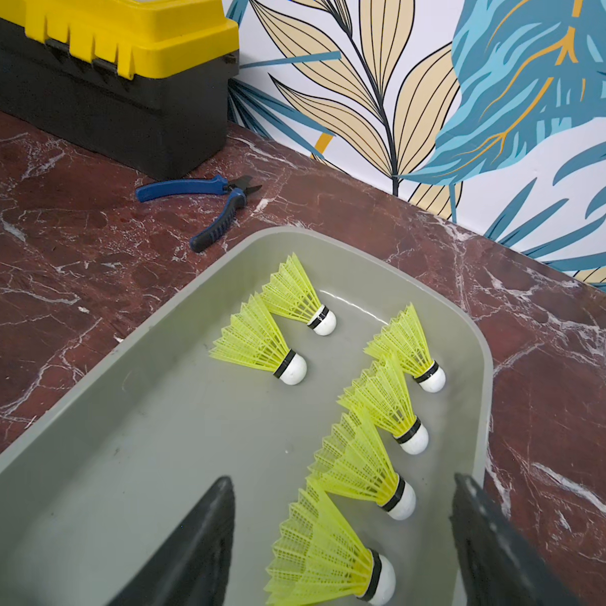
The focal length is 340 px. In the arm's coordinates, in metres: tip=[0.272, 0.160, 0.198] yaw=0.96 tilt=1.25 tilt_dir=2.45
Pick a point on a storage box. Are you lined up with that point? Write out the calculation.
Storage box: at (76, 473)
Going straight down, the gripper lands at: (281, 586)
Error right in the image ≈ -0.143 m
Error up in the image ≈ 0.051 m
Image right, in the arm's axes = (cos(yaw), sin(yaw)) = (cos(0.96), sin(0.96)) = (0.574, 0.819)
Image up, in the arm's axes = (-sin(yaw), cos(yaw)) = (-0.819, 0.574)
Move = error right · image right + error up · image up = -0.143 · (0.574, 0.819) + 0.051 · (-0.819, 0.574) = (-0.124, -0.088) m
Goal = tip + move = (0.272, 0.160) + (-0.124, -0.088) = (0.148, 0.072) m
Distance to move = √((-0.124)² + (-0.088)²) = 0.152 m
Lined up (within 0.02 m)? 0.152 ≥ 0.02, so no
